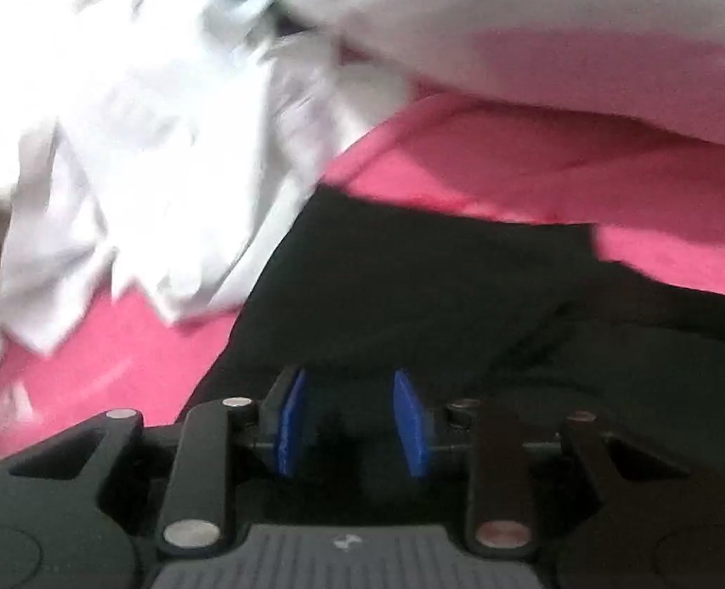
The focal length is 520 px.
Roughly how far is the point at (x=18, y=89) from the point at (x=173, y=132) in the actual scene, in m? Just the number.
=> 0.130
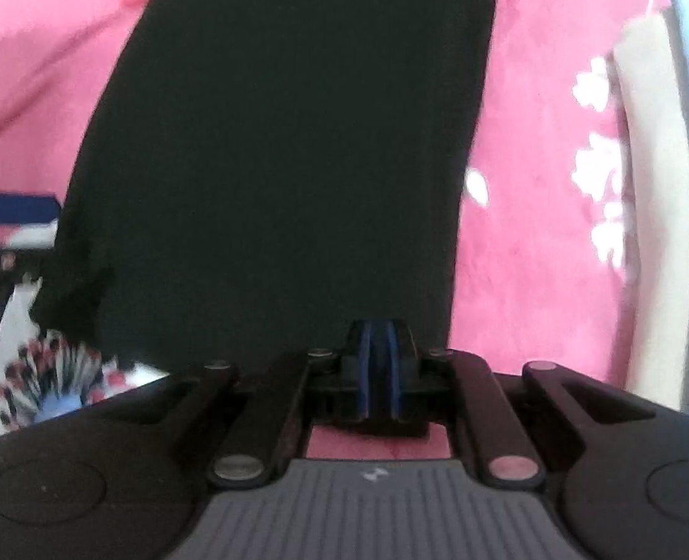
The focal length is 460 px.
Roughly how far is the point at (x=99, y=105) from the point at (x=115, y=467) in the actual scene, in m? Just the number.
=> 0.282
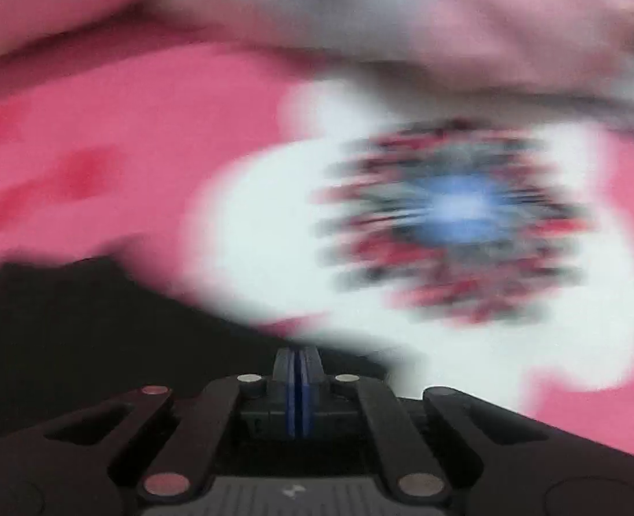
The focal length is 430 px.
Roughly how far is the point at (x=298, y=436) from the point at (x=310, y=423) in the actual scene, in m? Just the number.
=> 0.005
